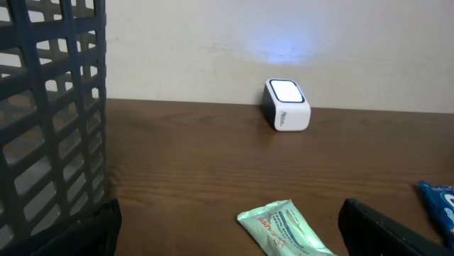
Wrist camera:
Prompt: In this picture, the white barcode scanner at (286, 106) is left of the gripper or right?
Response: right

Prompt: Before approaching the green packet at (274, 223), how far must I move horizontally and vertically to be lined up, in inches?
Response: right by 2.3in / down by 6.0in

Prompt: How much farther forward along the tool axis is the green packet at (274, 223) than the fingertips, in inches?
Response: 5.1in

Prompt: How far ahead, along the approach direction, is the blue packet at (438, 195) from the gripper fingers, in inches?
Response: 8.2in

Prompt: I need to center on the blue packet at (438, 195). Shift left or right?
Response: right

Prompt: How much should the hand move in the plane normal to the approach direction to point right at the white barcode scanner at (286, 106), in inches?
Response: right by 5.0in / down by 4.2in

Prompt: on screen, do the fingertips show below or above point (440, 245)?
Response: above

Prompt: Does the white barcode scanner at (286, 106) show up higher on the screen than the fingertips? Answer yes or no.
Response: yes

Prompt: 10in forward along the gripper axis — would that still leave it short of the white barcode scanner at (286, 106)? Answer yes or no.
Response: yes

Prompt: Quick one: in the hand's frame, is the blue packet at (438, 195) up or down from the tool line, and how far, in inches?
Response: down by 7.1in

